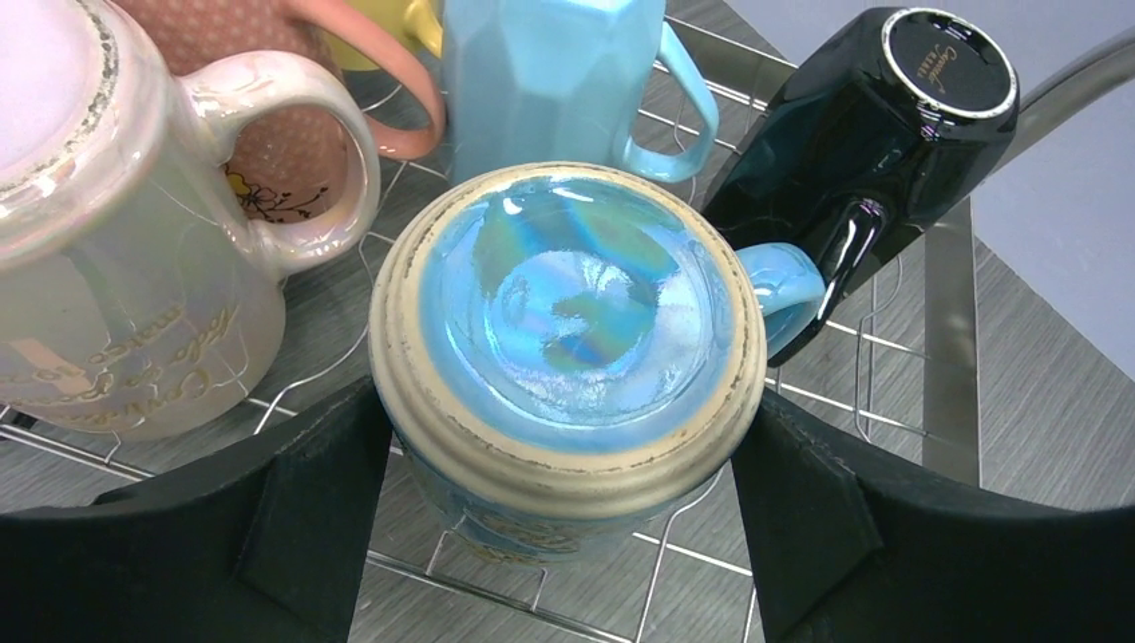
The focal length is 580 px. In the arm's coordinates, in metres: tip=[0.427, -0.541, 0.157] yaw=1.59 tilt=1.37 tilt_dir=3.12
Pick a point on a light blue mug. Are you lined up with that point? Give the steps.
Light blue mug: at (545, 59)
Spot straight below the gripper: (557, 394)
Offset right in the picture ~ -0.009 m
Offset up in the picture ~ 0.102 m
Picture right, in the arm's axes = (cos(yaw), sin(yaw)) = (cos(1.59), sin(1.59)) = (-0.019, 1.000)
Picture up, in the arm's axes = (-sin(yaw), cos(yaw)) = (-1.000, -0.019)
Move = offset right * picture right + offset up * picture up = -0.009 * (-0.019, 1.000) + 0.102 * (-1.000, -0.019) = (-0.102, -0.011) m
Target = tip + move = (0.427, -0.541) + (-0.102, -0.011) = (0.325, -0.552) m
Length of the move = sqrt((-0.102)**2 + (-0.011)**2) = 0.103 m
Lined up (within 0.02 m)? 0.103 >= 0.02, so no
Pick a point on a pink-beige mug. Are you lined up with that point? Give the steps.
Pink-beige mug: at (285, 170)
Spot straight below the gripper: (557, 394)
Offset right in the picture ~ -0.093 m
Offset up in the picture ~ 0.093 m
Picture right, in the arm's axes = (cos(yaw), sin(yaw)) = (cos(1.59), sin(1.59)) = (-0.019, 1.000)
Picture up, in the arm's axes = (-sin(yaw), cos(yaw)) = (-1.000, -0.019)
Move = offset right * picture right + offset up * picture up = -0.093 * (-0.019, 1.000) + 0.093 * (-1.000, -0.019) = (-0.091, -0.095) m
Target = tip + move = (0.427, -0.541) + (-0.091, -0.095) = (0.336, -0.636) m
Length of the move = sqrt((-0.091)**2 + (-0.095)**2) = 0.132 m
Lined up (within 0.02 m)? 0.132 >= 0.02, so no
